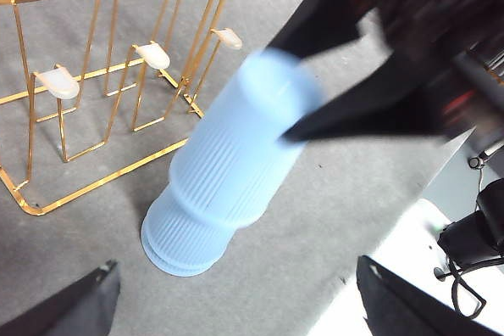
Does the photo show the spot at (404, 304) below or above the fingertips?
Below

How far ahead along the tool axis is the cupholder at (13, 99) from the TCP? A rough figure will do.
Around 29 centimetres

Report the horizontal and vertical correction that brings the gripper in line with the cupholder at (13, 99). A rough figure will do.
Left: 23 centimetres, up: 1 centimetre

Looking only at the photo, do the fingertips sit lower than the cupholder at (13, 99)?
Yes

